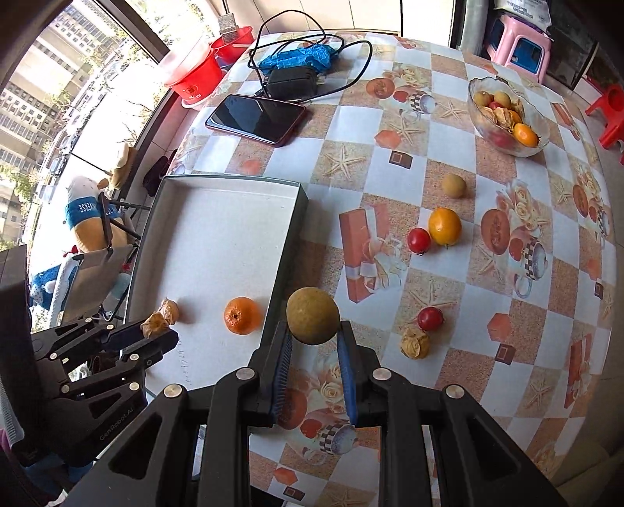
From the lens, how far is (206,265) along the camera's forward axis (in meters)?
0.258

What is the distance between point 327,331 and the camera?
105 mm

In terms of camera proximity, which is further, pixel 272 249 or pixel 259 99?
pixel 259 99

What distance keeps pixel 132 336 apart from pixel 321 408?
187 mm

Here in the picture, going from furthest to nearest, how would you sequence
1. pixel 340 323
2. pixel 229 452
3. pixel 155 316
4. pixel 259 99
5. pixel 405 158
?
pixel 259 99, pixel 405 158, pixel 155 316, pixel 340 323, pixel 229 452

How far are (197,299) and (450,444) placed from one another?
271 mm

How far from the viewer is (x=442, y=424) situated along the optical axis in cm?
5.8

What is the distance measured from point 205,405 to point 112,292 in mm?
945

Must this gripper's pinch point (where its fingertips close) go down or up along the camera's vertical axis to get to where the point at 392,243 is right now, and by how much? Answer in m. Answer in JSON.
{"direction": "up", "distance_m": 0.058}

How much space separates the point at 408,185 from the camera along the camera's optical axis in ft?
0.744

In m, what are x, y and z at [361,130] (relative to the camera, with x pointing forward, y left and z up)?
(0.248, -0.055, 0.161)

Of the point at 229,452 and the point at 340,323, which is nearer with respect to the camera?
the point at 229,452

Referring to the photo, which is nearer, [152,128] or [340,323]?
[340,323]

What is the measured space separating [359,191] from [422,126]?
124 mm

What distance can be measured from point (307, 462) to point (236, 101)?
493mm

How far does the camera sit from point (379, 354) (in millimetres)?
208

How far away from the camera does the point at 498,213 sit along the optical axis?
201mm

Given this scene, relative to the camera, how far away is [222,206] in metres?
0.267

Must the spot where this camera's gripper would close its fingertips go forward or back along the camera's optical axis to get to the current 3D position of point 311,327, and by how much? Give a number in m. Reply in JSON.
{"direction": "back", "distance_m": 0.027}

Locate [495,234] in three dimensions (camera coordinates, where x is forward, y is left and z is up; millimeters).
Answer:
(199, -189, 33)

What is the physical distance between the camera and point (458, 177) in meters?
0.196

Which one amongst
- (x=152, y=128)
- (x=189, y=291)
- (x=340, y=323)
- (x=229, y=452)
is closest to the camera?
(x=229, y=452)

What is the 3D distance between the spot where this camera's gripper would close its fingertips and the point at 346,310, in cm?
9.6

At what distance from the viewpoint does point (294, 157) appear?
26.2 centimetres

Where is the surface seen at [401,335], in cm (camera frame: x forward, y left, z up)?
(20.7, -8.1, -6.5)

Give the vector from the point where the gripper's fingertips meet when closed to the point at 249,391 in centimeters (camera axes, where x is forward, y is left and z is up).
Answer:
(-5.8, 2.3, -0.6)

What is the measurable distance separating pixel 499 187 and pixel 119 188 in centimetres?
140.8
